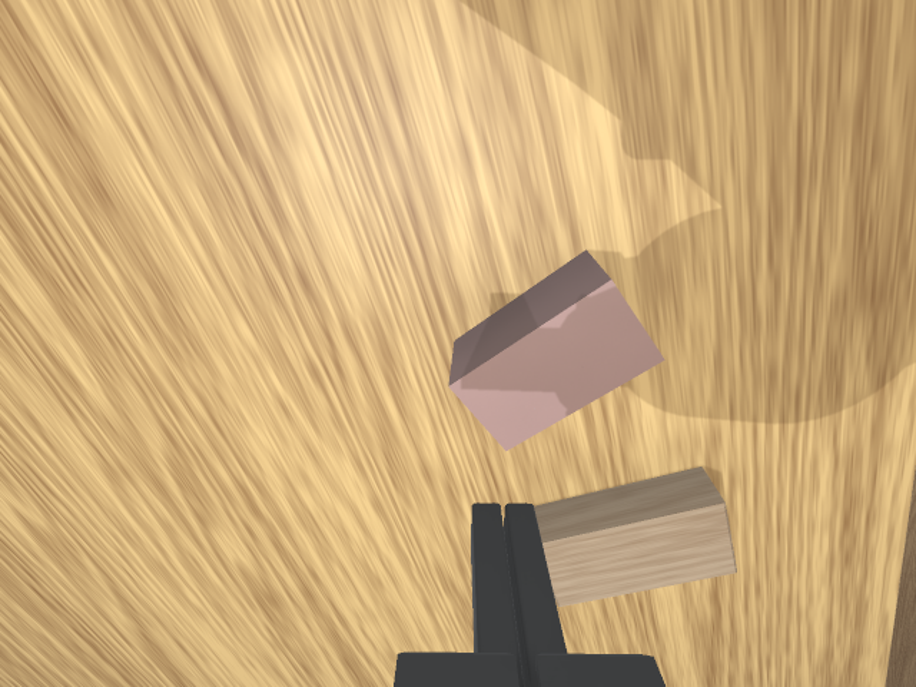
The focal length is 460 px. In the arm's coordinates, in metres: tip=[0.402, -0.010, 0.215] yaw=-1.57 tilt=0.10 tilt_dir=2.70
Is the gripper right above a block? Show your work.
Block: at (550, 352)
Where the gripper would land: (490, 311)
Gap right in the image: about 0.021 m
Gap up in the image: about 0.001 m
Image right, in the arm's axes = (cos(yaw), sin(yaw)) = (cos(-1.57), sin(-1.57)) = (0.001, -1.000)
Image up, in the arm's axes = (-sin(yaw), cos(yaw)) = (1.000, 0.001)
Move = gap right * image right + gap up * image up = 0.021 * (0.001, -1.000) + 0.001 * (1.000, 0.001) = (0.001, -0.021) m
New position = tip + move = (0.402, -0.010) + (0.001, -0.021) = (0.403, -0.031) m
Distance to move = sqrt(0.001^2 + (-0.021)^2) = 0.021 m
Lined up (within 0.02 m)? 0.021 >= 0.02, so no
